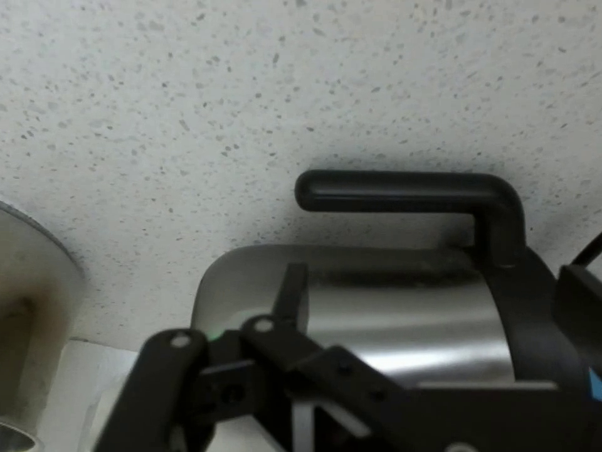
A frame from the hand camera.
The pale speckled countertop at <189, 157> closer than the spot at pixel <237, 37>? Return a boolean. false
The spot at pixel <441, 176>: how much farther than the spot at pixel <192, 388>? around 11.7 cm
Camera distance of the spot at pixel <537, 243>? around 28.3 cm
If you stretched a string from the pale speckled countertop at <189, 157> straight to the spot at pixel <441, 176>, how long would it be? around 12.3 cm
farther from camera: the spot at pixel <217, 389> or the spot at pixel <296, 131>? the spot at pixel <296, 131>
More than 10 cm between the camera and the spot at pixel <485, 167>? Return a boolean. true
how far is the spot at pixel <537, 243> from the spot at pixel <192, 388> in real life around 25.3 cm
